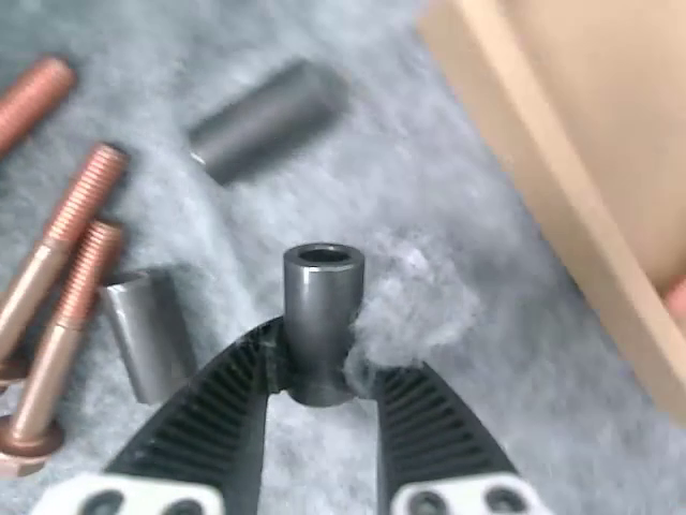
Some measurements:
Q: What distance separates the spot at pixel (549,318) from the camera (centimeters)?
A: 15.1 cm
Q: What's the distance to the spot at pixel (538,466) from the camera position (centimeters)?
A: 16.3 cm
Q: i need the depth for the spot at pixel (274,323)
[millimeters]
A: 121 mm
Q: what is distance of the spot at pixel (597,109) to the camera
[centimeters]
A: 14.7 cm
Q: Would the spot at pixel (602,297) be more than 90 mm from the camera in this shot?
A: yes
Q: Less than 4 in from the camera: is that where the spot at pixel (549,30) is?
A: no
